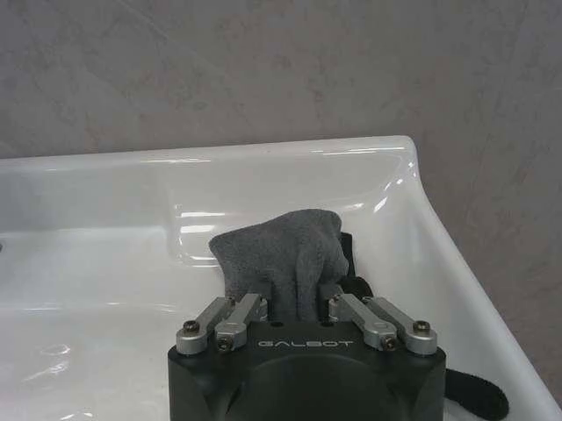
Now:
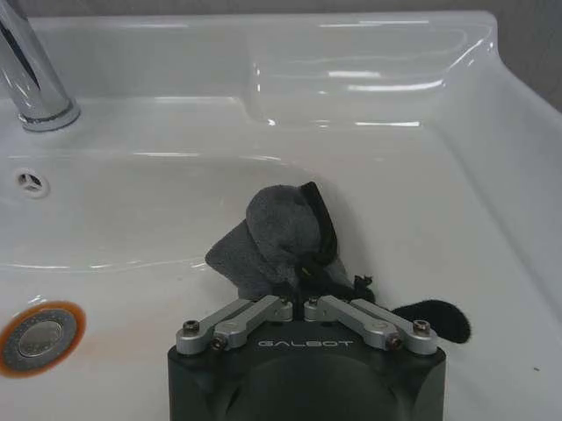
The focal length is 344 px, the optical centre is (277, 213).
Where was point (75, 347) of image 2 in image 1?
out of view
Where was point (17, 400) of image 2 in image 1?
out of view
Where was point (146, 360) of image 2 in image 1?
out of view
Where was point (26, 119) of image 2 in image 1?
out of view
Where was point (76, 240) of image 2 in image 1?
out of view
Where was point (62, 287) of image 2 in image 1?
out of view
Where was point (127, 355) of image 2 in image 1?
out of view
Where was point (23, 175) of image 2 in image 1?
out of view
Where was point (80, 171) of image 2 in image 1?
out of view
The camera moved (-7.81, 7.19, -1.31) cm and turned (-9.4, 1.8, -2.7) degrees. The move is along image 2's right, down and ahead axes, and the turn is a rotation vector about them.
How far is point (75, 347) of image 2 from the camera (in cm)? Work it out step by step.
Match in image 1: out of view, so can't triangulate
Estimated depth ~ 31.2 cm
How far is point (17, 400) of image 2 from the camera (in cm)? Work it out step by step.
Match in image 1: out of view, so can't triangulate
Estimated depth ~ 28.5 cm
